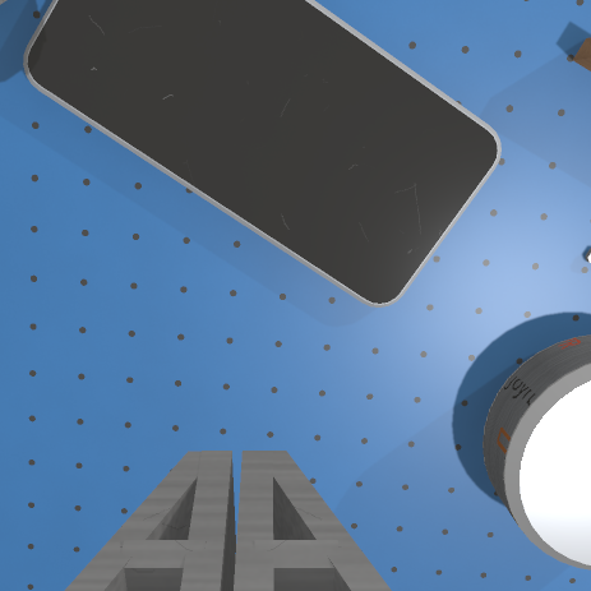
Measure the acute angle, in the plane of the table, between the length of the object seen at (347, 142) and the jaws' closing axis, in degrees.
35

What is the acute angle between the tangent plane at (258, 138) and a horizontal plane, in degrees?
0

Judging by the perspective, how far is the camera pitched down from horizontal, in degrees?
76

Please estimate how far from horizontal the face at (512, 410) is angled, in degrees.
90

